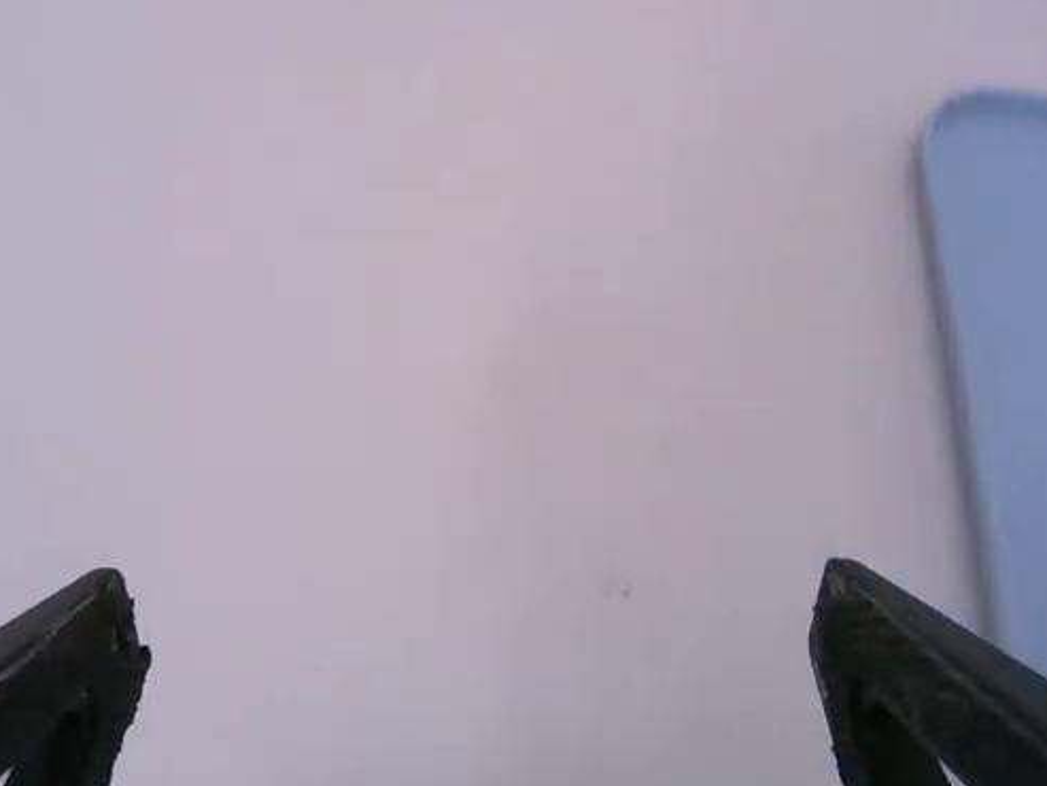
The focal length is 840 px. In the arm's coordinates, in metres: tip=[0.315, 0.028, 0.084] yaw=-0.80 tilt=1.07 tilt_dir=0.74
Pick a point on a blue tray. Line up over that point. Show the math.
Blue tray: at (1035, 181)
Spot straight below the gripper: (457, 755)
Gap right in the image ≈ 0.209 m
Gap up in the image ≈ 0.183 m
Image right, in the arm's axes = (cos(yaw), sin(yaw)) = (cos(-0.80), sin(-0.80)) = (0.697, -0.717)
Image up, in the arm's axes = (-sin(yaw), cos(yaw)) = (0.717, 0.697)
Move = gap right × image right + gap up × image up = 0.209 × (0.697, -0.717) + 0.183 × (0.717, 0.697) = (0.277, -0.022) m
Target = tip + move = (0.315, 0.028) + (0.277, -0.022) = (0.592, 0.006) m
Distance to move = √(0.277² + (-0.022)²) = 0.278 m
Lined up already (within 0.02 m)? 0.278 ≥ 0.02, so no
